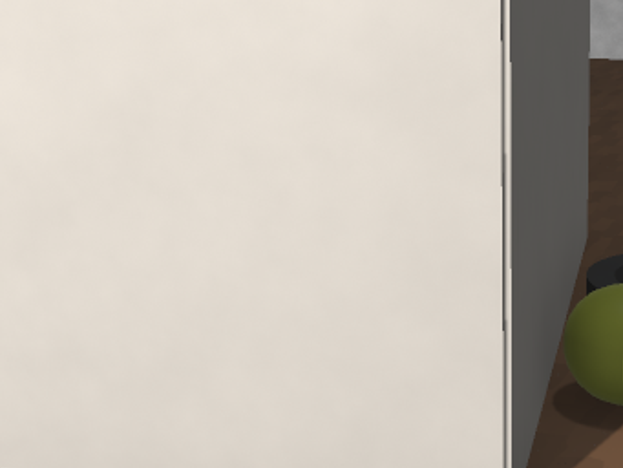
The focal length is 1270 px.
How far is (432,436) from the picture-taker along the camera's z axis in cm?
62.0

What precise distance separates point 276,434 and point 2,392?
0.509 ft

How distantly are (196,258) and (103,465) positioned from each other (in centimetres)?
13.4

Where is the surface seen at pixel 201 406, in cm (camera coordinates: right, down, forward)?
(-5.6, 8.8, 65.2)

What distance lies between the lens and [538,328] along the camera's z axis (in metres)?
0.71

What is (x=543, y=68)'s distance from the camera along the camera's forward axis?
69.1cm

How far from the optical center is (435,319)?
60.2 cm

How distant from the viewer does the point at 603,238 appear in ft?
3.45

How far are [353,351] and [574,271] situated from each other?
1.203 ft

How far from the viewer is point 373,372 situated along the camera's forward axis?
24.37 inches

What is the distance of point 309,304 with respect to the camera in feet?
2.03

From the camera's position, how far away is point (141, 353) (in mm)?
653

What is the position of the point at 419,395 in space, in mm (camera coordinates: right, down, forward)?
(52, 78, 616)

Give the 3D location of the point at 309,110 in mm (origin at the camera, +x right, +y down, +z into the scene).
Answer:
(-1, -57, 589)

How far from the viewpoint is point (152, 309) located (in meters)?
0.64
